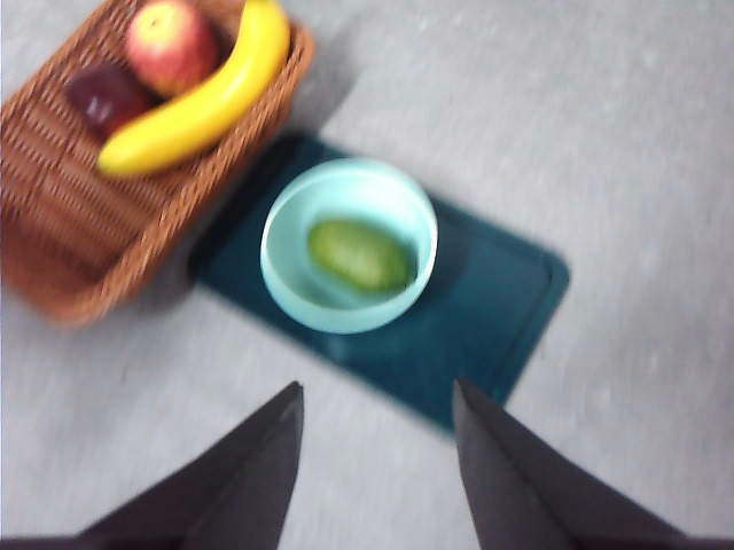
**Question:** If the gripper were to line up with the spot @ [358, 256], would it shift left or right?
**Answer:** Left.

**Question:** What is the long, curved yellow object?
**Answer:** A banana

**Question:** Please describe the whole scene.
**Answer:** A light teal bowl with a green fruit or vegetable in it sits on a dark teal tray on a grey surface. To the upper left is a brown woven basket holding a banana, a red and yellow fruit that looks like an apple or peach, and a dark reddish-purple fruit. Two dark gripper fingers reach in from the bottom edge.

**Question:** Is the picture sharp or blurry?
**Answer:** Somewhat blurry

